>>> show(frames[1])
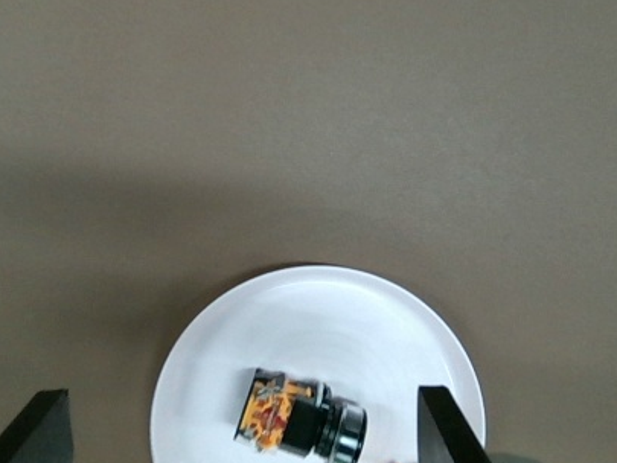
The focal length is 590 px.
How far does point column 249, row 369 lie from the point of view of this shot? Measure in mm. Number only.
343
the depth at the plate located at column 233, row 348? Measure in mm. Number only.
340
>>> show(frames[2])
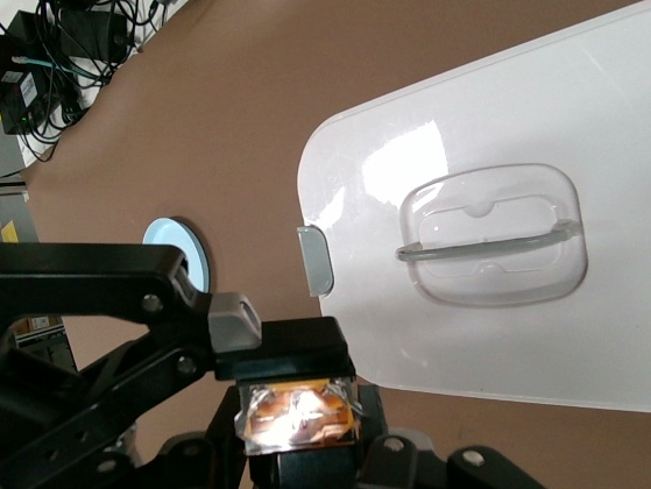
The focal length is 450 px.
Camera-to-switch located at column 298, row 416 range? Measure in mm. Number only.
127
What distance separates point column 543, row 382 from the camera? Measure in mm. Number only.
300
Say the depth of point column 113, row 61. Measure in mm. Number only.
831
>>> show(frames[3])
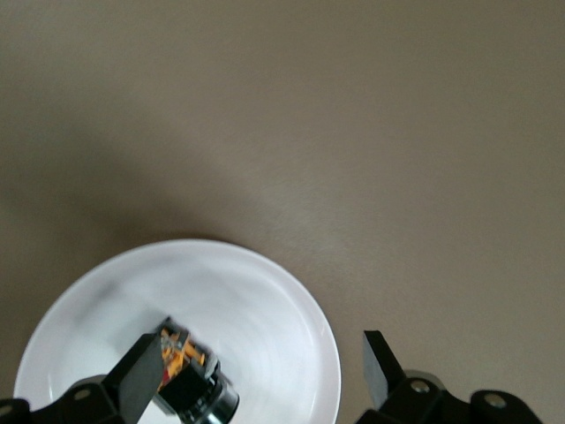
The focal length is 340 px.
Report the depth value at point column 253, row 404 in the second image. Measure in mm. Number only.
129
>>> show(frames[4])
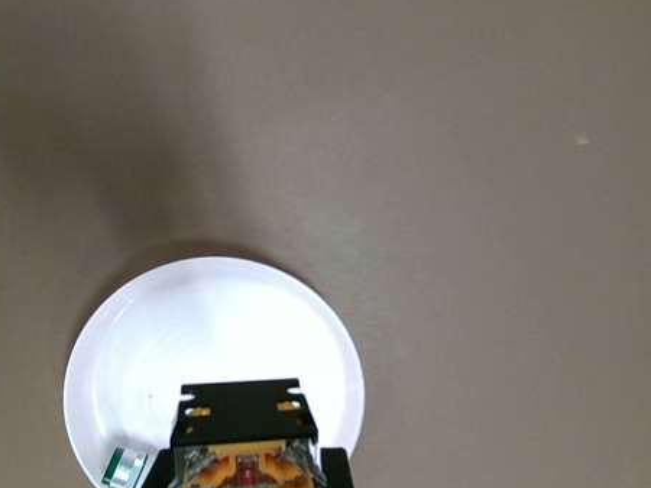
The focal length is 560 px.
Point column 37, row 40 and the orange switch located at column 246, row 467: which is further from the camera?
point column 37, row 40
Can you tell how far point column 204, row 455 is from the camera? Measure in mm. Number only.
125
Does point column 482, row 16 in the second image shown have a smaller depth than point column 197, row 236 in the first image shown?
No
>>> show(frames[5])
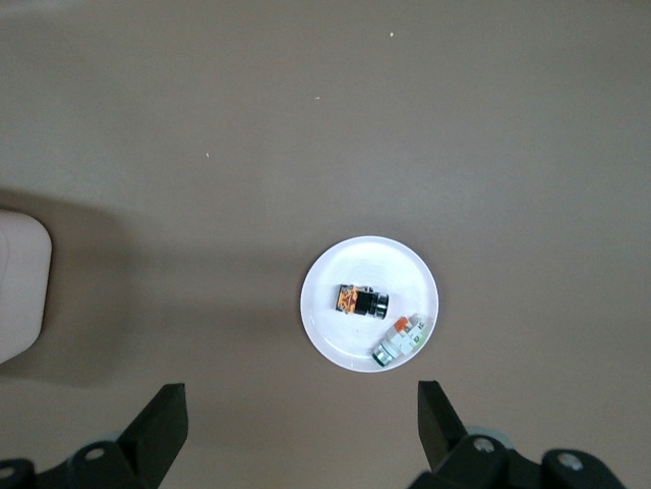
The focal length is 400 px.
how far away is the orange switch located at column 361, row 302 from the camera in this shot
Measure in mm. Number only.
510
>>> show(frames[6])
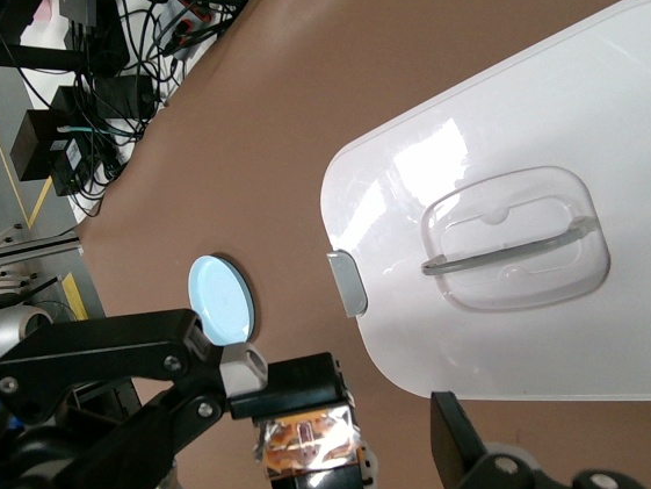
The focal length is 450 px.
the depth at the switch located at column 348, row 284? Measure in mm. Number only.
420
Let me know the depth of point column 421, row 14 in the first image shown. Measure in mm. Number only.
329
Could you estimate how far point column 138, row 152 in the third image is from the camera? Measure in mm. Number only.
205
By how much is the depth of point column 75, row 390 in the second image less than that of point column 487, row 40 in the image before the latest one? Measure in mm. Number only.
374
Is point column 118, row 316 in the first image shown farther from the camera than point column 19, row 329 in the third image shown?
Yes
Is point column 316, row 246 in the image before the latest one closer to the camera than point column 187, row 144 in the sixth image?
Yes
